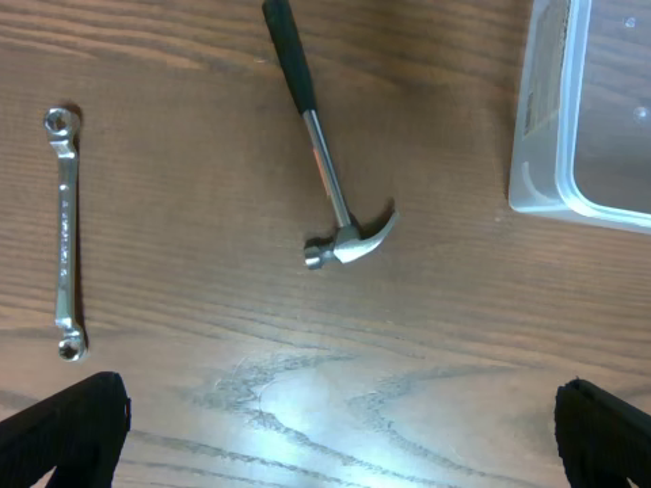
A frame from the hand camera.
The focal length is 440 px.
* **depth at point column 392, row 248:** 295 mm
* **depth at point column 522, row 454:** 288 mm
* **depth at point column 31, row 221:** 302 mm
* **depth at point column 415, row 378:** 291 mm
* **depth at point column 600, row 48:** 294 mm
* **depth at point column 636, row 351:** 288 mm
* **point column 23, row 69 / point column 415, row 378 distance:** 338 mm
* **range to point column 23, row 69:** 306 mm
